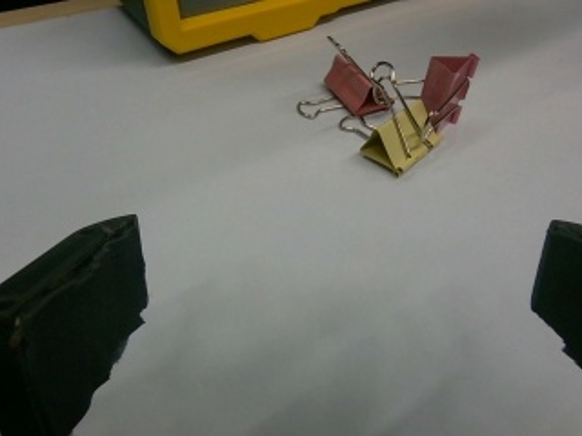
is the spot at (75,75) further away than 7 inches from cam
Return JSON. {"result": true}
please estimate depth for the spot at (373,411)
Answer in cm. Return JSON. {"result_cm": 13.1}
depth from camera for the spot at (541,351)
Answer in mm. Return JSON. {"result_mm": 145}
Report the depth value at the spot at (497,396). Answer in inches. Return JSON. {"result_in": 5.3}
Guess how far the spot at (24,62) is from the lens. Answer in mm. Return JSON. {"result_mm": 284}
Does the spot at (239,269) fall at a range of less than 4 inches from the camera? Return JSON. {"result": false}
